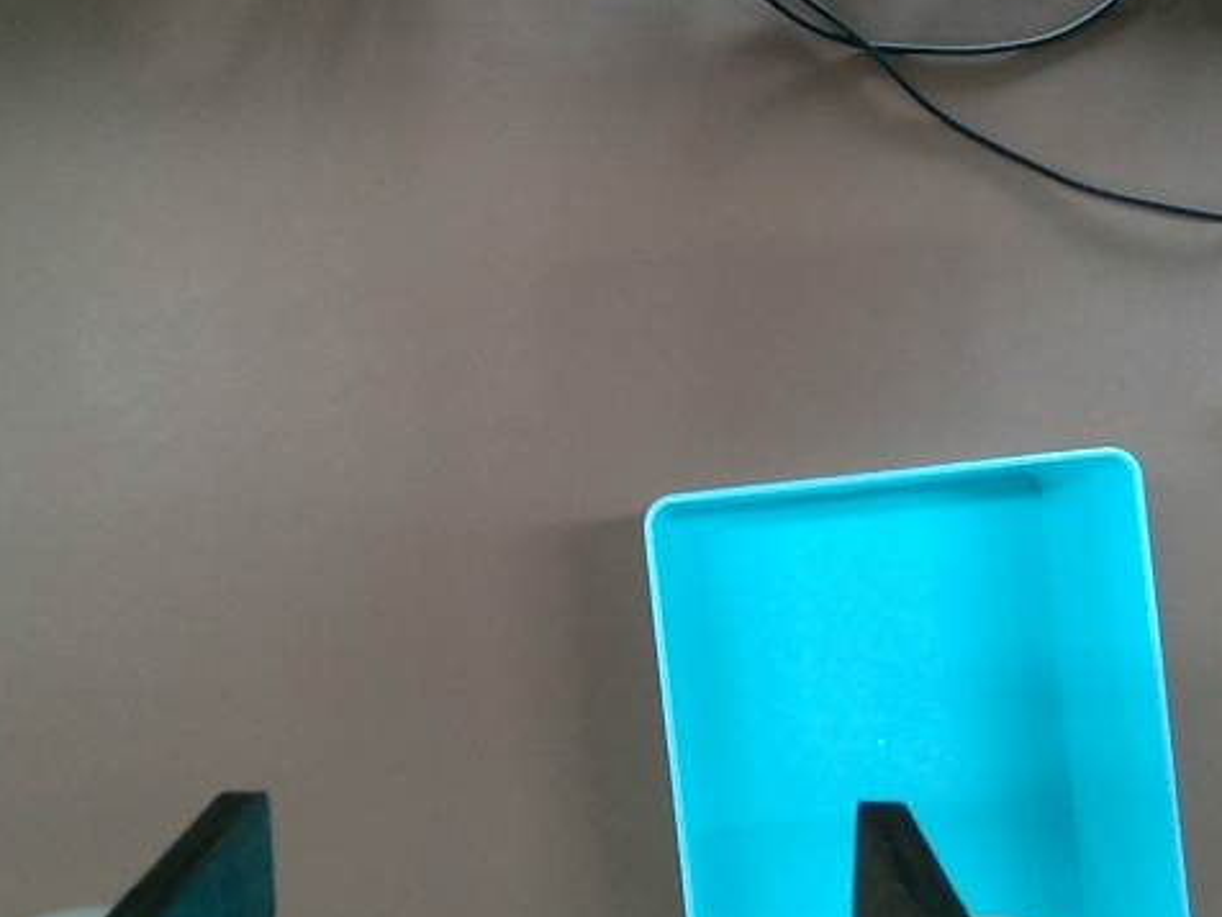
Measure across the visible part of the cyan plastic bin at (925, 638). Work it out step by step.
Physical size ≈ 26.3 cm
Opposite edges: (674, 789), (1170, 735)
Size in pixels = √((1170 − 674)² + (789 − 735)²) = 499 px
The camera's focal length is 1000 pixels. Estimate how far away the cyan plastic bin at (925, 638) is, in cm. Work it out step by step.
Distance = focal length × physical size / size in pixels = 1000 × 26.3 / 499 = 52.7 cm
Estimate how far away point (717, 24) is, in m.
0.591
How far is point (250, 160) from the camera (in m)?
0.591
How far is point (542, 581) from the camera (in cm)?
58.4
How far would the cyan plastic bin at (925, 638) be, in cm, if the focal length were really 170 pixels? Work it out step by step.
Distance = focal length × physical size / size in pixels = 170 × 26.3 / 499 = 9.0 cm
